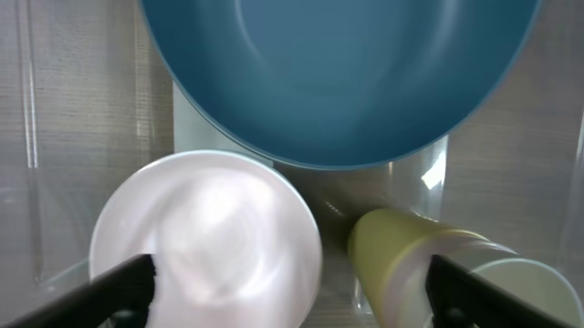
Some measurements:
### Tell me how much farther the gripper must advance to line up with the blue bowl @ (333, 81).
Around 143 mm

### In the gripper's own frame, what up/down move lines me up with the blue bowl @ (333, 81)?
Up: 33 mm

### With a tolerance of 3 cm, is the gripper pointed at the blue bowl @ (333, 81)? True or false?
False

